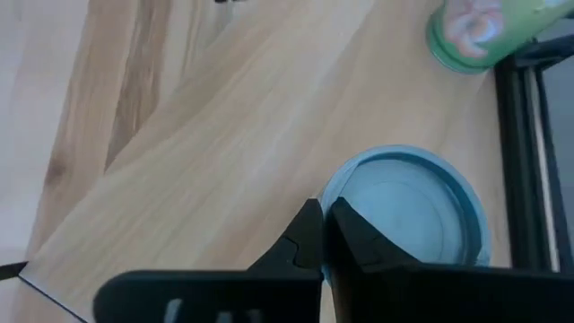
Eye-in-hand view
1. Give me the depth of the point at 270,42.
~21.7 cm
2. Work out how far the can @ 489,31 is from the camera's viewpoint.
~20.6 cm
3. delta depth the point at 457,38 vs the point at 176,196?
~3.1 cm
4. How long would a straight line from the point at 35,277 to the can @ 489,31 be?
~34.0 cm
